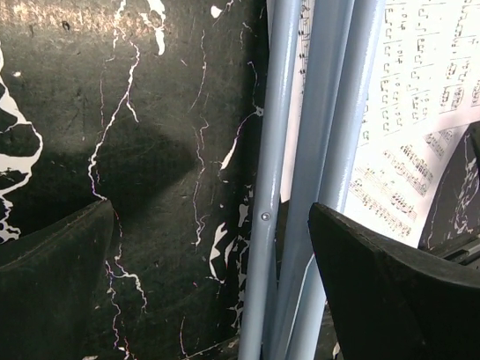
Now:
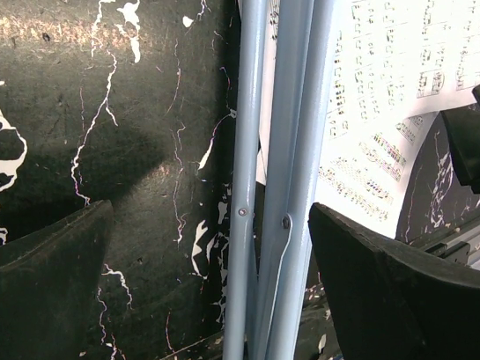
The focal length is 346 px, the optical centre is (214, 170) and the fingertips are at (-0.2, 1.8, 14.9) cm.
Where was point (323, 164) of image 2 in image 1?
[353, 173]
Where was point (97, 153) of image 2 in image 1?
[116, 151]
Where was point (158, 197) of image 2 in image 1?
[177, 198]
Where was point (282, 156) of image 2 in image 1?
[311, 162]
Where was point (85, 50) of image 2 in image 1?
[107, 40]
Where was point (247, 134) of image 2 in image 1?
[275, 135]
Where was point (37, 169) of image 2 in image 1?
[53, 167]
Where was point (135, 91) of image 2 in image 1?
[158, 85]
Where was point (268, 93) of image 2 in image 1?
[297, 93]
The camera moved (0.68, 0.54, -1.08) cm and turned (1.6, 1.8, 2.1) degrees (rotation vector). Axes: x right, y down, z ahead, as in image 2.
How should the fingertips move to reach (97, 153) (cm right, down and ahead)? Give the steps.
Same point in image 1: (116, 151)
Lens distortion: small
With the camera's turn undone = (116, 151) rotated by (-1.6, -1.8, -2.1) degrees = (104, 164)
Disparity in y = 164 - 153 = 11 px
Pixels from centre = 164 - 170 = -6 px
Depth = (focal length · move down - pixels from centre · move ahead) / disparity = (346 · 0.54 - (-6) · (-1.08)) / 11 = (186.84 - 6.48) / 11 = 180.36 / 11 = 16.4 cm
Right of the camera = (x - centre x) · depth / focal length = (97 - 214) · 16.4 / 346 = -5.5 cm
Down from the camera = (y - centre y) · depth / focal length = (153 - 170) · 16.4 / 346 = -0.8 cm
From the fingertips = (right, down, depth) - fingertips = (-5.5, -0.8, 16.4) - (-0.2, 1.8, 14.9) = (-5.3, -2.6, 1.5) cm
If I closed now, would that point be between the fingertips? no
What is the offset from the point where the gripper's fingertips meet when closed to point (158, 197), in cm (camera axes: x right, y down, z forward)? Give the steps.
Same point in image 1: (177, 198)
Lens distortion: small
With the camera's turn undone = (177, 198) rotated by (-1.6, -1.8, -2.1) degrees = (167, 209)
Disparity in y = 209 - 197 = 12 px
Pixels from centre = 209 - 170 = 39 px
Depth = (focal length · move down - pixels from centre · move ahead) / disparity = (346 · 0.54 - 39 · (-1.08)) / 12 = (186.84 - (-42.12)) / 12 = 228.96 / 12 = 19.1 cm
Right of the camera = (x - centre x) · depth / focal length = (158 - 214) · 19.1 / 346 = -3.1 cm
Down from the camera = (y - centre y) · depth / focal length = (197 - 170) · 19.1 / 346 = 1.5 cm
From the fingertips = (right, down, depth) - fingertips = (-3.1, 1.5, 19.1) - (-0.2, 1.8, 14.9) = (-2.9, -0.3, 4.2) cm
If I closed now, would that point be between the fingertips? no
